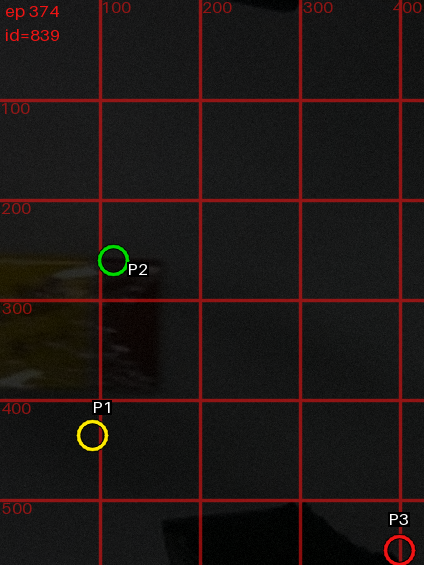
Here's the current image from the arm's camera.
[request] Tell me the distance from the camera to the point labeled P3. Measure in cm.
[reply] It's about 24 centimetres away.
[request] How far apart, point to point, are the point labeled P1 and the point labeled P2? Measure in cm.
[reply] 14 centimetres or so.
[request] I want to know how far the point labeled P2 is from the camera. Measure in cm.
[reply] Close to 9 centimetres.
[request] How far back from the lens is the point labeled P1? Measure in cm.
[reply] About 21 centimetres.
